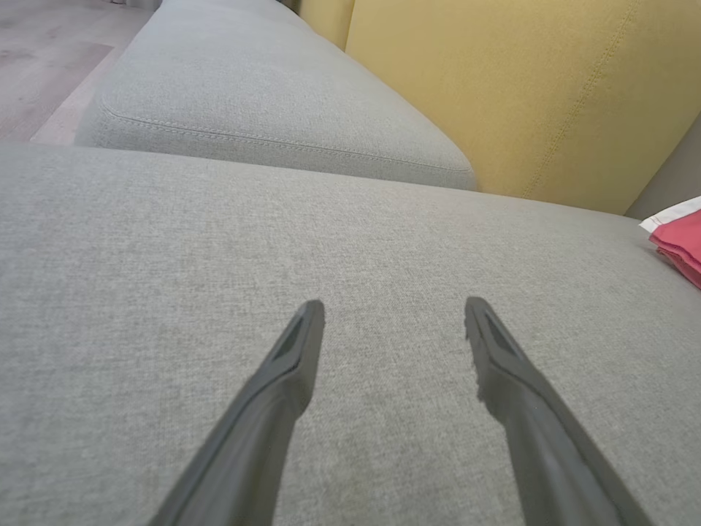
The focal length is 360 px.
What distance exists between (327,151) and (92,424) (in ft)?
1.393

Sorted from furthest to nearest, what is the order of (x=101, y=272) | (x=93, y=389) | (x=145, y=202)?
1. (x=145, y=202)
2. (x=101, y=272)
3. (x=93, y=389)

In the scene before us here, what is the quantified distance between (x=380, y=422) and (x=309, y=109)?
476 mm

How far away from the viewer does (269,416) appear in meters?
0.072

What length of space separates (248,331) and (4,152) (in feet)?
0.686

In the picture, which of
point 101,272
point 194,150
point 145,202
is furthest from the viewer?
point 194,150

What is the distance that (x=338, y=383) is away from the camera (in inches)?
5.27

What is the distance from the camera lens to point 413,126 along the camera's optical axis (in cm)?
60.4

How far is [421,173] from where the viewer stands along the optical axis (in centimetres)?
54.1

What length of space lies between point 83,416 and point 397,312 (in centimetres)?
12.1

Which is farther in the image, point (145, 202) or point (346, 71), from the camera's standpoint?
point (346, 71)

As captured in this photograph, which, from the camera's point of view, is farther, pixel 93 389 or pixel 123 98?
pixel 123 98

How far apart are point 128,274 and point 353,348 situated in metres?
0.099

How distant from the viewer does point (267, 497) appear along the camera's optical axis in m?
0.066

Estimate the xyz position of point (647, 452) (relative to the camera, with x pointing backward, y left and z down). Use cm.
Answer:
(-13.5, -13.0, 8.3)

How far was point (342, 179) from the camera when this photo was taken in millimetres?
314

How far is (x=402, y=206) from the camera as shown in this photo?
0.926 feet

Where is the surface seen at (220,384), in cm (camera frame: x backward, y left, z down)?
(-12.5, 4.4, 4.2)

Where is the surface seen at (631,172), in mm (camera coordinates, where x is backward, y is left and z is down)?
(-577, -498, -162)

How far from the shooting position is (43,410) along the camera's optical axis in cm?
10.8

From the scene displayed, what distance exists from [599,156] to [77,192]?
65.1 centimetres

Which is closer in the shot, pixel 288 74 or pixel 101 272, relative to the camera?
pixel 101 272

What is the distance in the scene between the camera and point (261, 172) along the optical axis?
0.949 ft
